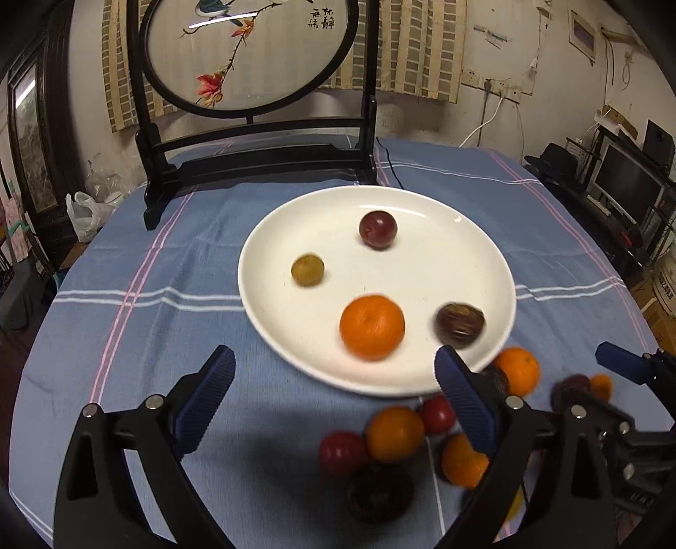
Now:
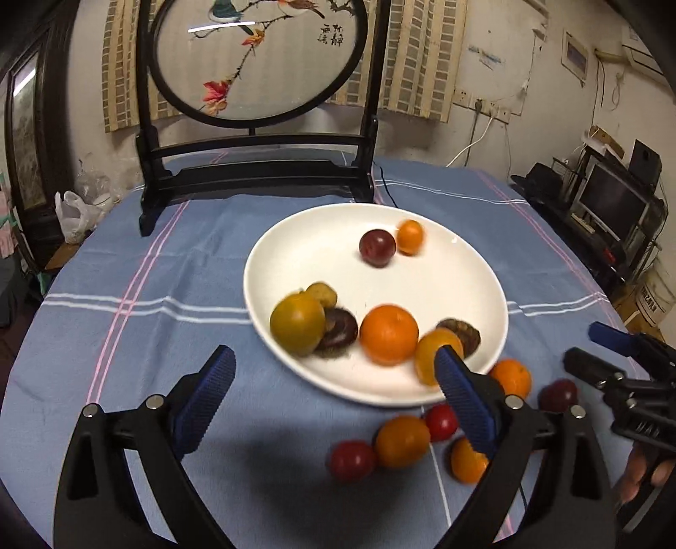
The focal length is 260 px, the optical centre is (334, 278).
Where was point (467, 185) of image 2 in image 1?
[477, 165]
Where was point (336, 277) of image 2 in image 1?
[335, 260]
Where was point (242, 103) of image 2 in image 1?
[238, 93]
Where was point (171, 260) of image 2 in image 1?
[174, 251]
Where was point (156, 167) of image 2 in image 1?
[159, 162]
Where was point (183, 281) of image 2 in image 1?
[185, 271]
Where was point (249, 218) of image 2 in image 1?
[251, 206]
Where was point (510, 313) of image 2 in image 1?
[519, 297]
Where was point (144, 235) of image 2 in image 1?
[150, 228]
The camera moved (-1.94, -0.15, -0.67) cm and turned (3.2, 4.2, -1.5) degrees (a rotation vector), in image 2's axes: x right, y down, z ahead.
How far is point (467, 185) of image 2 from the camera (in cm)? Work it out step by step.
Same point in image 1: (477, 165)
Lens distortion: too large to triangulate
Depth by eye ~ 53.3 cm
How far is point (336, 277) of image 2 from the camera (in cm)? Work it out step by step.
Same point in image 1: (335, 260)
Lens distortion: small
Without the rotation = (335, 260) rotated by (-3.2, -4.2, 1.5) degrees = (316, 274)
Shift in x = 316 - 336 = -20 px
Pixels from centre = 316 - 334 = -18 px
Depth = (focal length * move right - pixels from centre * move ahead) / shift = (260 * (-1.94) - (-18) * (-0.67)) / (-20) = (-504.4 - 12.06) / (-20) = -516.46 / (-20) = 25.8 cm
